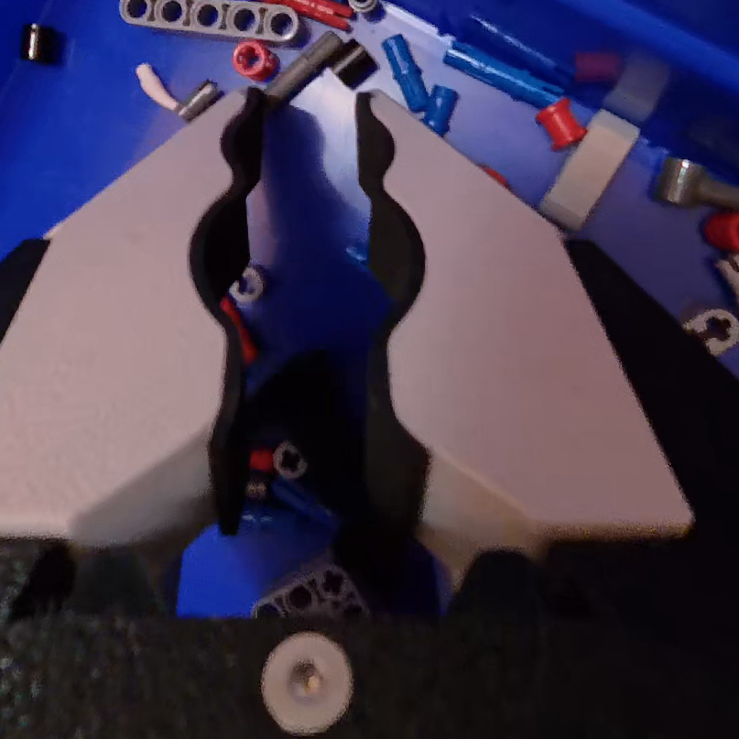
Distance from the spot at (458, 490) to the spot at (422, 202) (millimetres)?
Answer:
43
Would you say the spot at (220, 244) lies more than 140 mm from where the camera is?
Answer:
No
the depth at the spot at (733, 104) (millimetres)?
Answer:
102
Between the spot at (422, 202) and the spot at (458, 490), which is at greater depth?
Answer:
spot at (422, 202)
